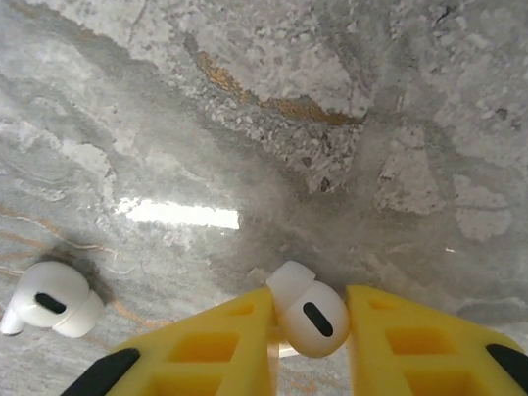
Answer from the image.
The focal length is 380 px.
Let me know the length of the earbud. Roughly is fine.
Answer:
2cm
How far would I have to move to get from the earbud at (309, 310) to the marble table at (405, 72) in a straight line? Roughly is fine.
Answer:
5cm
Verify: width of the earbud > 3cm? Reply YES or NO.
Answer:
NO
